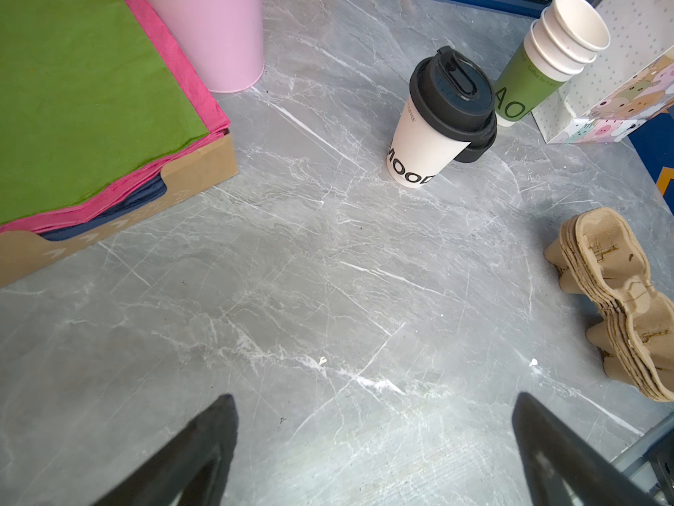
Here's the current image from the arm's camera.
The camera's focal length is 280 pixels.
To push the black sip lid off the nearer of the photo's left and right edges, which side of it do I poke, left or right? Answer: Left
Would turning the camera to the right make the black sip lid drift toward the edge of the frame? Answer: No
